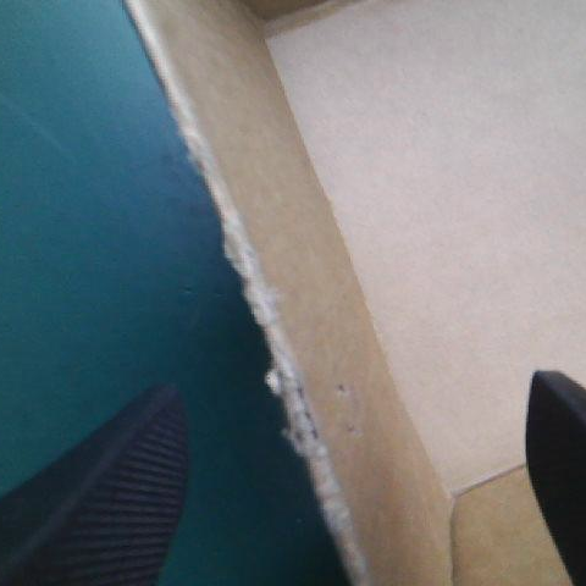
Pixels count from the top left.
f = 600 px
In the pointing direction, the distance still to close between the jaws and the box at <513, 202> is 11 centimeters.
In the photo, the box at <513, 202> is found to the right of the gripper.
